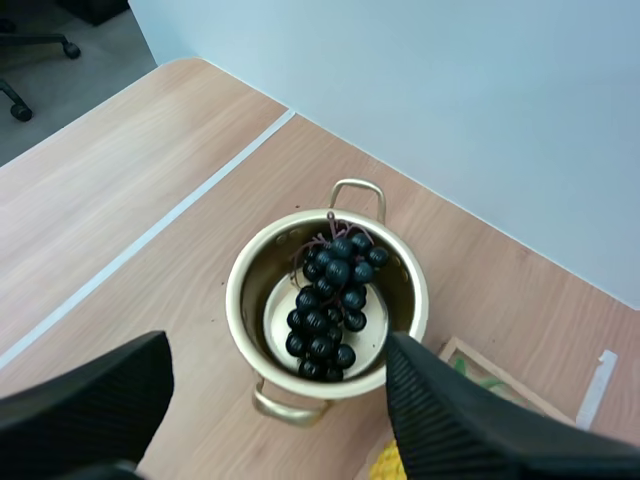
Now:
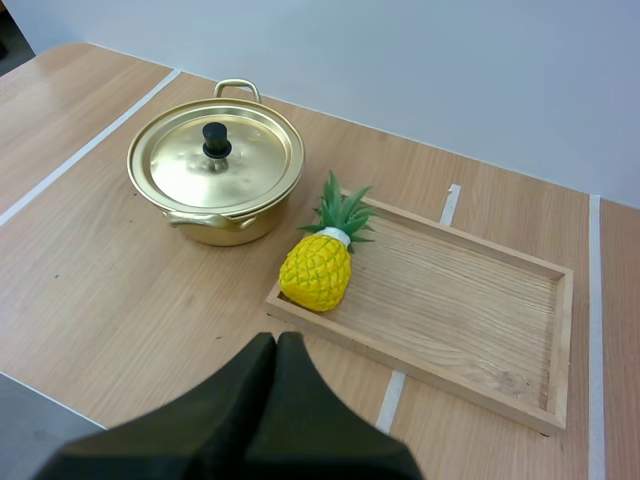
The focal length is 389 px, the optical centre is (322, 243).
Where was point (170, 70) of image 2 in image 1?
[284, 109]
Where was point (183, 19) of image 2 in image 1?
[309, 66]
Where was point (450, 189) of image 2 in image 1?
[601, 358]
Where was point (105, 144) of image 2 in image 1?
[200, 205]
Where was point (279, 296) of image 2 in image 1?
out of view
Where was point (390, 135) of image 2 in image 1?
[533, 253]
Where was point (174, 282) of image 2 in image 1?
[247, 421]
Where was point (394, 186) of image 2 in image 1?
[526, 337]
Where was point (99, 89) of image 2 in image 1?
[205, 125]
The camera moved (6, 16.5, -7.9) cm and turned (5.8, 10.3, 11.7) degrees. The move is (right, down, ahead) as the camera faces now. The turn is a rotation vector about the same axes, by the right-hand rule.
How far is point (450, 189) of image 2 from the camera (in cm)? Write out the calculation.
Match in image 1: (601, 358)
Lens distortion: small
Without the rotation = (601, 358) rotated by (-5.8, -10.3, -11.7) degrees = (531, 339)
Shift in y = 339 - 189 = 150 px
Pixels from centre = 339 - 243 = 96 px
Depth = (focal length * move down - pixels from centre * move ahead) / shift = (389 * 16.5 - 96 * (-7.9)) / 150 = (6418.5 - (-758.4)) / 150 = 7176.9 / 150 = 47.8 cm
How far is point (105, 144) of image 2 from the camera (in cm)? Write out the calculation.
Match in image 1: (200, 205)
Lens distortion: small
Without the rotation = (200, 205) rotated by (-5.8, -10.3, -11.7) degrees = (117, 278)
Shift in y = 278 - 144 = 134 px
Pixels from centre = 278 - 243 = 35 px
Depth = (focal length * move down - pixels from centre * move ahead) / shift = (389 * 16.5 - 35 * (-7.9)) / 134 = (6418.5 - (-276.5)) / 134 = 6695 / 134 = 50.0 cm
